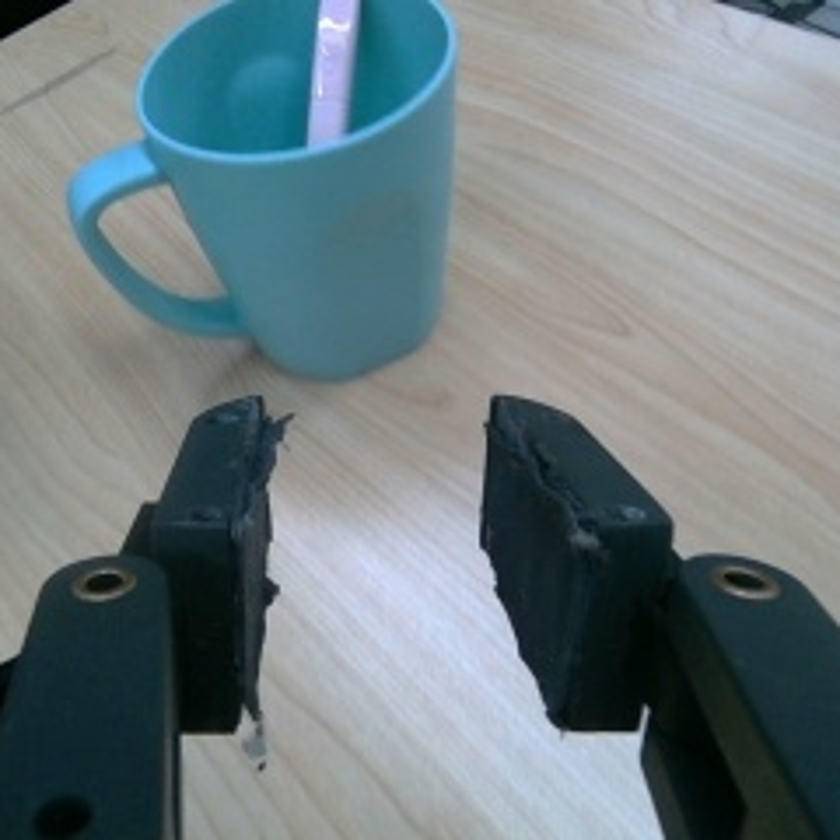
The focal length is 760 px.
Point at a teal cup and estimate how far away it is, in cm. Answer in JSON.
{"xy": [316, 218], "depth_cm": 19.7}
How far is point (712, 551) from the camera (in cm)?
21.1
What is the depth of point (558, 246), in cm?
28.4
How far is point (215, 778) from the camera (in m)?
0.200
